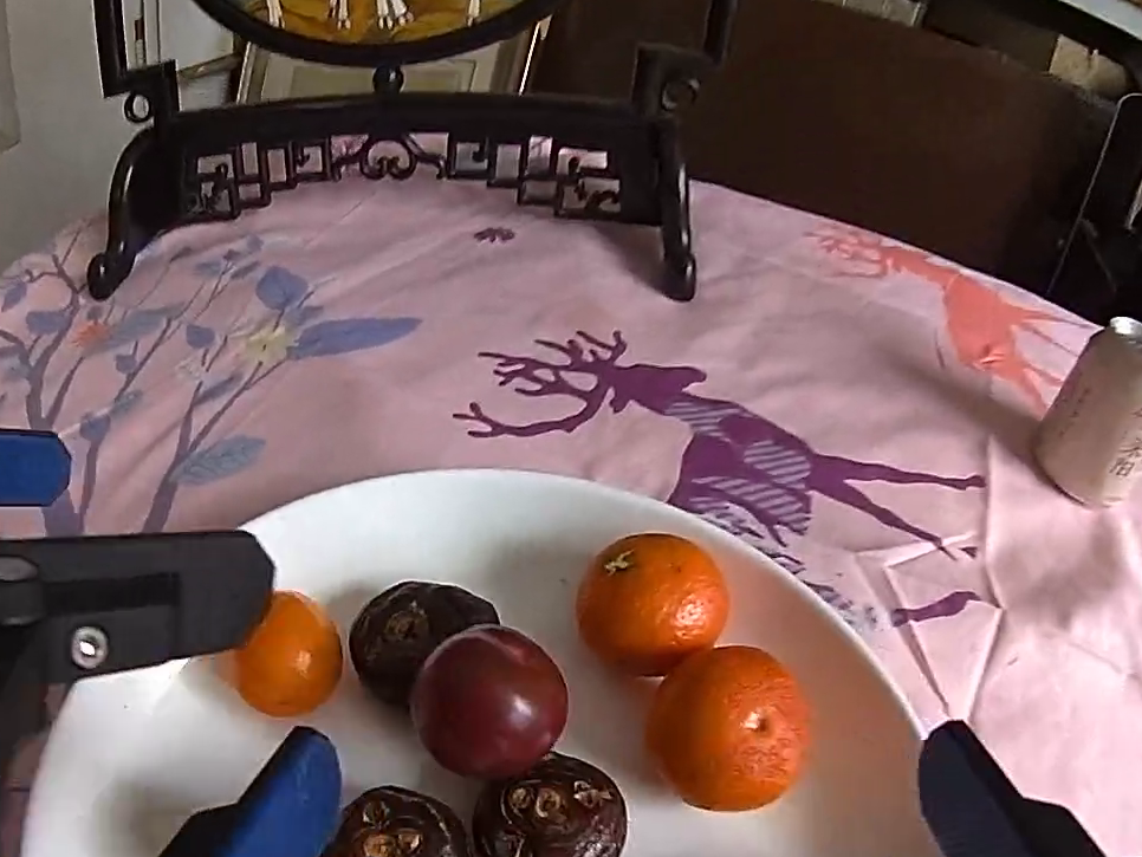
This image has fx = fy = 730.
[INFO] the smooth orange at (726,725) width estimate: 44 mm
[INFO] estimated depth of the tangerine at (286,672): 180 mm
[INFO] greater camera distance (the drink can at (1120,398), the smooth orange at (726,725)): the drink can
